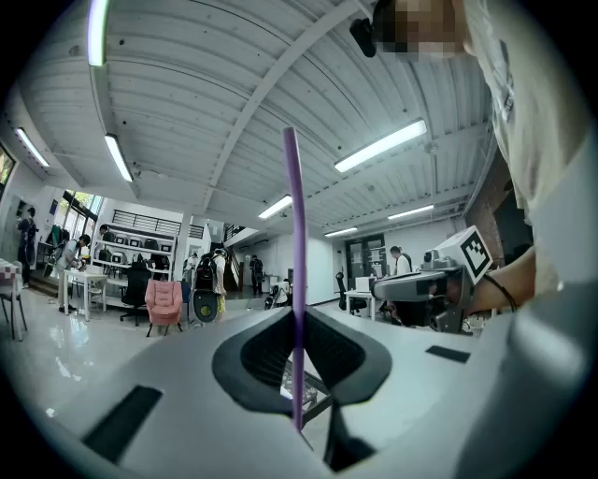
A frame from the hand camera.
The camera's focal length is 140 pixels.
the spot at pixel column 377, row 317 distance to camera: 9.5 feet
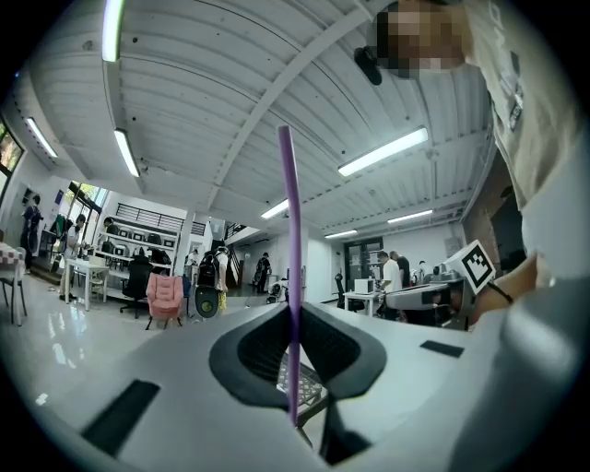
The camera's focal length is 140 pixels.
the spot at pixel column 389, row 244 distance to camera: 15.7 feet
